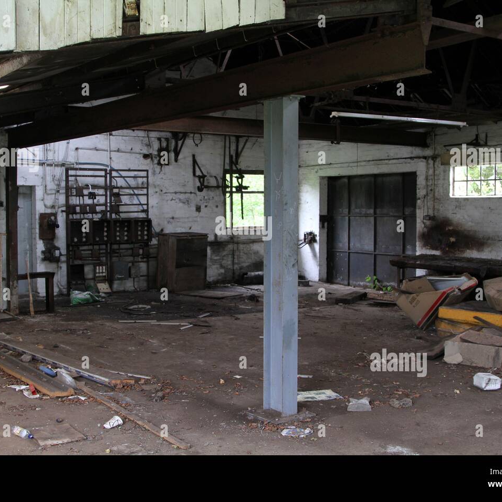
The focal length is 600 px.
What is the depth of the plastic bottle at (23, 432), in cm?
501.2
